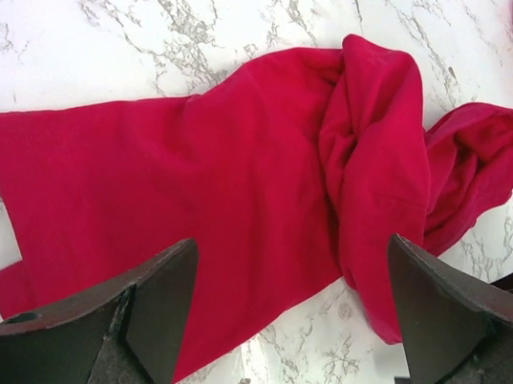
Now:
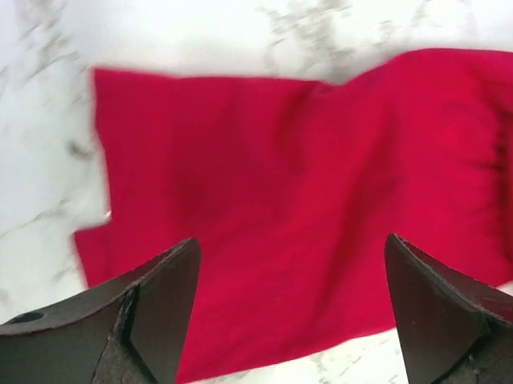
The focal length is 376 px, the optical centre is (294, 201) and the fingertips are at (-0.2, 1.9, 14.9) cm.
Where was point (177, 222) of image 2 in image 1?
[94, 240]
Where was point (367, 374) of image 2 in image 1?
[321, 343]
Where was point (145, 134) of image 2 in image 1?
[43, 166]
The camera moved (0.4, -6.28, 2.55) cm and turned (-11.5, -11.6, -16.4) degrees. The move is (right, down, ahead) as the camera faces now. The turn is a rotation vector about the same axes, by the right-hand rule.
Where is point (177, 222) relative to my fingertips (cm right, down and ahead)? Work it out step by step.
In image 1: (94, 240)
Lens distortion: small
With the camera's turn undone = (94, 240) rotated by (11.5, 11.6, 16.4) degrees = (188, 121)
Disparity in y = 121 − 222 = -101 px
Pixels from centre = 121 − 201 = -80 px
Depth = (focal length × move down − pixels from centre × move ahead) / disparity = (376 × (-6.28) − (-80) × 2.55) / (-101) = (-2361.28 − (-204)) / (-101) = -2157.28 / (-101) = 21.4 cm
Right of the camera = (x − centre x) × depth / focal length = (177 − 294) × 21.4 / 376 = -6.7 cm
Down from the camera = (y − centre y) × depth / focal length = (222 − 201) × 21.4 / 376 = 1.2 cm
From the fingertips = (right, down, depth) − fingertips = (-6.7, 1.2, 21.4) − (-0.2, 1.9, 14.9) = (-6.5, -0.7, 6.5) cm
Would closing now pinch that exact spot? no
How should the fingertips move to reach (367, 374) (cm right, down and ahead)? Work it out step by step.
In image 1: (321, 343)
Lens distortion: small
With the camera's turn undone = (321, 343) rotated by (11.5, 11.6, 16.4) degrees = (365, 277)
Disparity in y = 277 − 374 = -97 px
Pixels from centre = 277 − 201 = 76 px
Depth = (focal length × move down − pixels from centre × move ahead) / disparity = (376 × (-6.28) − 76 × 2.55) / (-97) = (-2361.28 − 193.8) / (-97) = -2555.08 / (-97) = 26.3 cm
Right of the camera ≈ 5.1 cm
Down from the camera ≈ 12.3 cm
From the fingertips = (right, down, depth) − fingertips = (5.1, 12.3, 26.3) − (-0.2, 1.9, 14.9) = (5.3, 10.4, 11.4) cm
Would closing now pinch that exact spot? no
